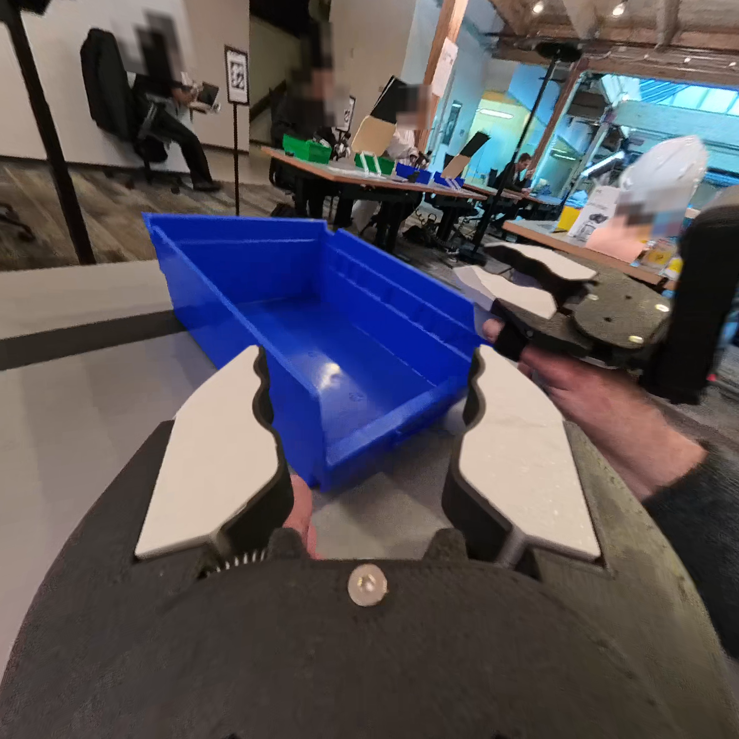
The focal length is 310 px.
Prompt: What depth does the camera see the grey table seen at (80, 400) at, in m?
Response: Estimated at 0.236 metres.

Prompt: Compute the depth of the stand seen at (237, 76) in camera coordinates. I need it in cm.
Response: About 229.1 centimetres.

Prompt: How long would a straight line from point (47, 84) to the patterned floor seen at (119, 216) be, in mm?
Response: 1552 millimetres or so.

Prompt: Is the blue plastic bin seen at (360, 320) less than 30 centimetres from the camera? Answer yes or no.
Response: no

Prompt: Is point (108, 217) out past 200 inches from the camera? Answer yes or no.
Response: no

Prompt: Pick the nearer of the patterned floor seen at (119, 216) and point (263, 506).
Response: Point (263, 506) is nearer the lens.

